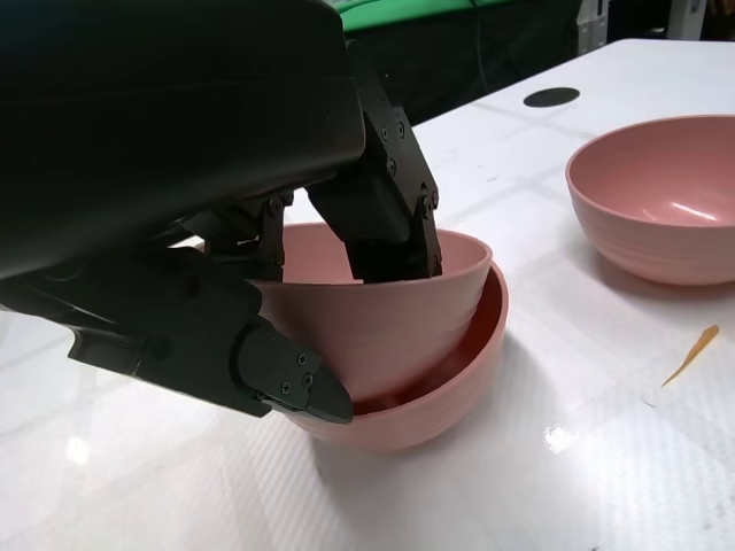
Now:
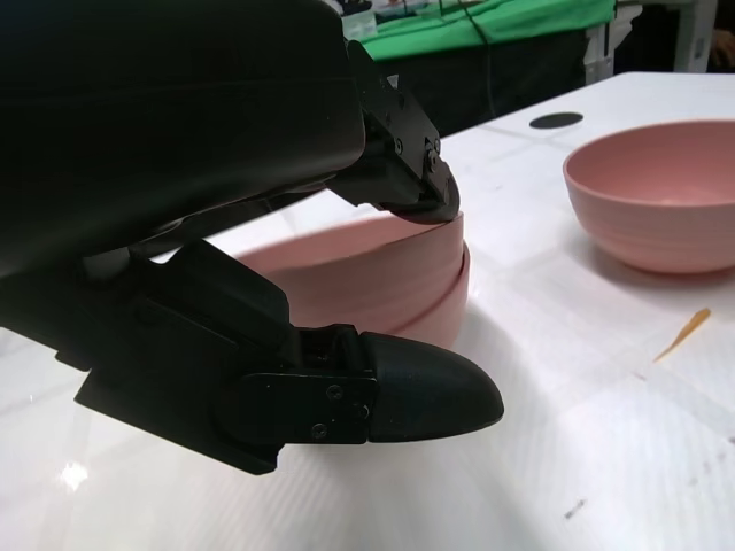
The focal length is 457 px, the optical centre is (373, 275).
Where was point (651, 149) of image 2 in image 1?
[656, 146]
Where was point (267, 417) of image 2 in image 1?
on the gripper
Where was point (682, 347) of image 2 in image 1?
[690, 370]
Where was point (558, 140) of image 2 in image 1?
[555, 121]
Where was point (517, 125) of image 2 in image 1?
[511, 103]
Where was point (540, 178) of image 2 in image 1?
[537, 167]
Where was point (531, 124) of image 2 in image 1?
[525, 101]
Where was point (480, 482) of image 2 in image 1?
[490, 525]
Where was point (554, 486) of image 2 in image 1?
[565, 529]
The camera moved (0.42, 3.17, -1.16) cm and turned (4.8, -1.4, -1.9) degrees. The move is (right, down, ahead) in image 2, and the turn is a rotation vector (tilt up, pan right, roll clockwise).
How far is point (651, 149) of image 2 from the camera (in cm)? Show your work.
Same point in image 1: (656, 146)
Lens distortion: small
With the camera's turn undone = (656, 146) rotated by (-4.8, 1.4, 1.9) degrees = (670, 194)
Shift in y = 194 - 149 = 45 px
Pixels from centre = 194 - 275 = -81 px
Depth = (focal length * move down - pixels from centre * move ahead) / shift = (457 * 3.17 - (-81) * (-1.16)) / 45 = (1448.69 - 93.96) / 45 = 1354.73 / 45 = 30.1 cm
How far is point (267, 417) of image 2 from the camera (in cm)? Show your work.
Same point in image 1: it moves with the camera, so can't triangulate
Depth by eye ≈ 9.3 cm
